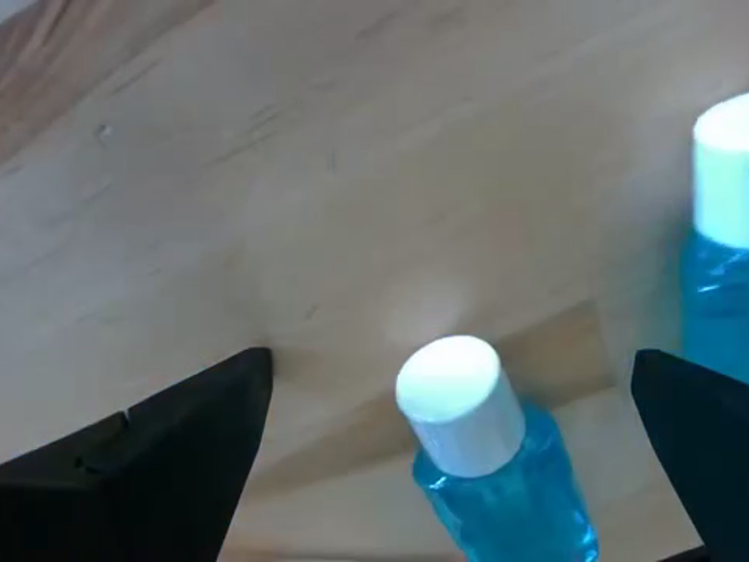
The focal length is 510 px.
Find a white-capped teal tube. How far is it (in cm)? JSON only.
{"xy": [489, 450], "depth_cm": 10.1}
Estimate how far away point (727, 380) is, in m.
0.085
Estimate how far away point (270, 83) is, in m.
0.077
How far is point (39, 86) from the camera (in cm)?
7.2
